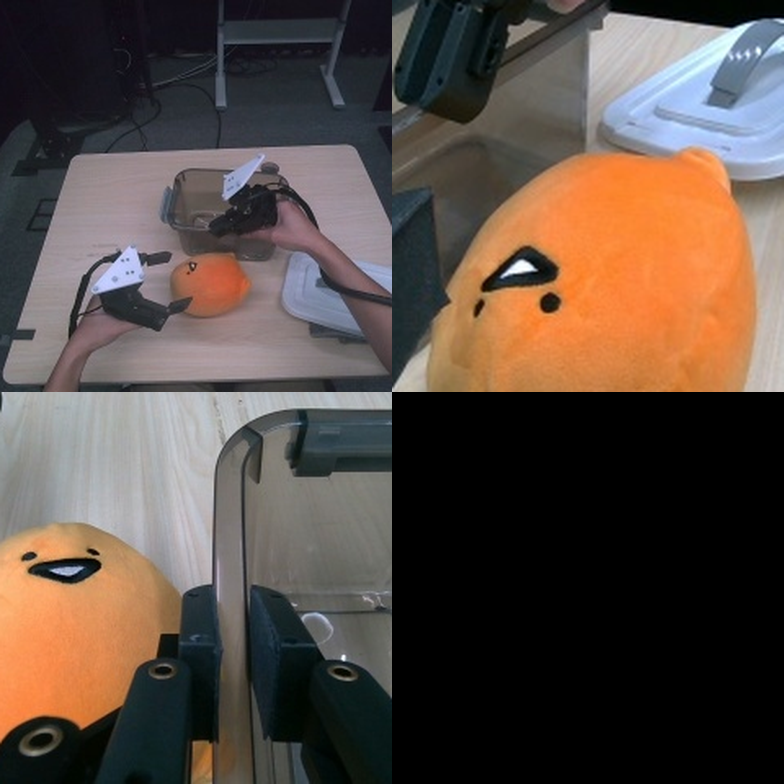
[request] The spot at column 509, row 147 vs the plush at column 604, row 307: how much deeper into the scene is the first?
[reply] 11.5cm
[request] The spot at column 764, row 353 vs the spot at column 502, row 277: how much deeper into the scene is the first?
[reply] 9.3cm
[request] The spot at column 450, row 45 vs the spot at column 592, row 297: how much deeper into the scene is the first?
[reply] 3.6cm
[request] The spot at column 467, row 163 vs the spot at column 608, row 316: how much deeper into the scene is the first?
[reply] 9.5cm
